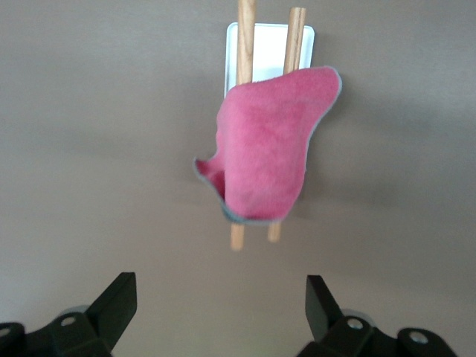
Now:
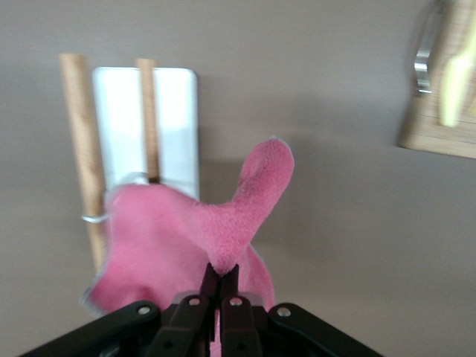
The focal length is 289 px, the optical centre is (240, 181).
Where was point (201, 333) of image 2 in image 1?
on the gripper
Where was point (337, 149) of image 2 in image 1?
[442, 114]
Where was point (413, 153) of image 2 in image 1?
out of view
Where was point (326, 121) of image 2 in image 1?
[436, 84]
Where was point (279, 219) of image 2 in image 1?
[372, 177]
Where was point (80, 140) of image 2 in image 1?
[242, 75]
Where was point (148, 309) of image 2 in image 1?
on the gripper
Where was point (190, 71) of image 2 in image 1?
[312, 29]
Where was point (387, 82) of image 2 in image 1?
out of view
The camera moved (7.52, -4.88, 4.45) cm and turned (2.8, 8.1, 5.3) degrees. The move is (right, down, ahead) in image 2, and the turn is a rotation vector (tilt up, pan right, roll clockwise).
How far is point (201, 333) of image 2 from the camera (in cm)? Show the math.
Match in image 1: it moves with the camera, so can't triangulate
Estimated depth ≈ 10.2 cm
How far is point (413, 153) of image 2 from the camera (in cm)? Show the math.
Match in image 1: out of view, so can't triangulate
Estimated depth ≈ 36.2 cm
